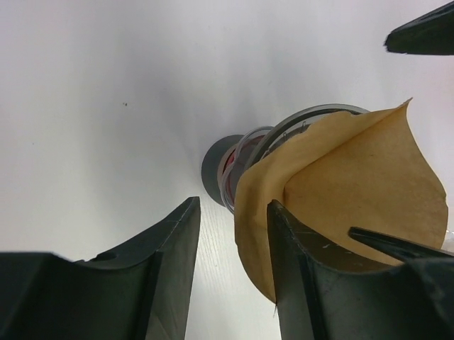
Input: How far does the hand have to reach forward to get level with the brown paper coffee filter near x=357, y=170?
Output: 0.8 cm forward.
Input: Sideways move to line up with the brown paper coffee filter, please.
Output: It's 6.2 cm right.
